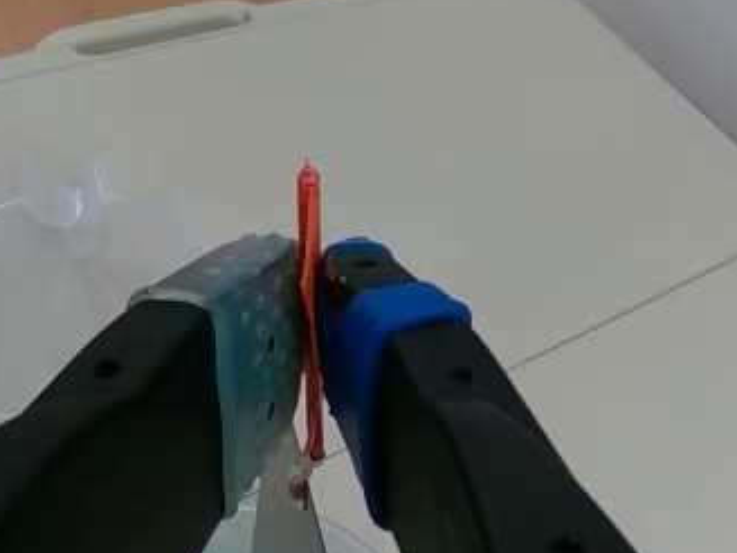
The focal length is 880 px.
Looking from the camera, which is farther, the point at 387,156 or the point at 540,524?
the point at 387,156

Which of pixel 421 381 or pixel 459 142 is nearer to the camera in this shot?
pixel 421 381

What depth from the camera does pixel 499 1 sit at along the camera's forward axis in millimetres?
589

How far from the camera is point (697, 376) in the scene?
42.6cm

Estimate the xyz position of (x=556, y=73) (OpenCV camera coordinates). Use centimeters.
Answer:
(12.0, -13.0, 55.4)

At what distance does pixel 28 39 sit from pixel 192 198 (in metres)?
0.463

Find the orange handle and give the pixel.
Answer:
[308, 203]

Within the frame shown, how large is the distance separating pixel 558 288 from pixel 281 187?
150 millimetres

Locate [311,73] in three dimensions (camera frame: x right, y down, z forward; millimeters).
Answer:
(-33, -117, 505)

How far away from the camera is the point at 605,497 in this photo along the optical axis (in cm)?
37.7

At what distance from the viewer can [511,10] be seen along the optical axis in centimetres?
58.4

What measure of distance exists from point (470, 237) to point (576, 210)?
0.069 meters

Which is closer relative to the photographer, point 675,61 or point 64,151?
point 64,151

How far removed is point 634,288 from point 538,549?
40.9 cm

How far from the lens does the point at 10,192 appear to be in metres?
0.416

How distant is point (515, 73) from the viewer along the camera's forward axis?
1.795 ft

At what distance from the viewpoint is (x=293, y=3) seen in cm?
53.8

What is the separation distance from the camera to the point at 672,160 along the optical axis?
1.712ft
